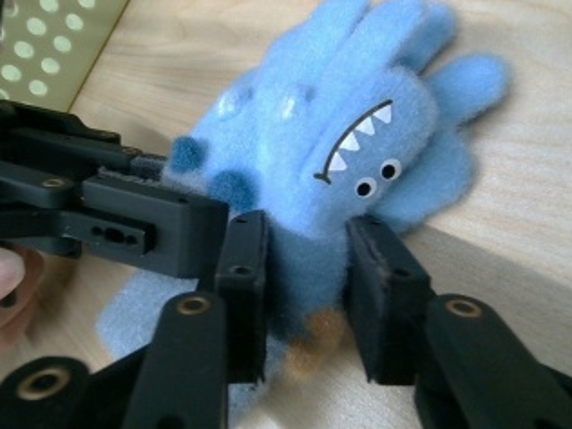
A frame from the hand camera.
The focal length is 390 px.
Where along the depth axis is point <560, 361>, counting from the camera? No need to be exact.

82 millimetres.

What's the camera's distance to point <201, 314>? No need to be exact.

65 millimetres.

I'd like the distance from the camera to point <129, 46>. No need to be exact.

227 millimetres.

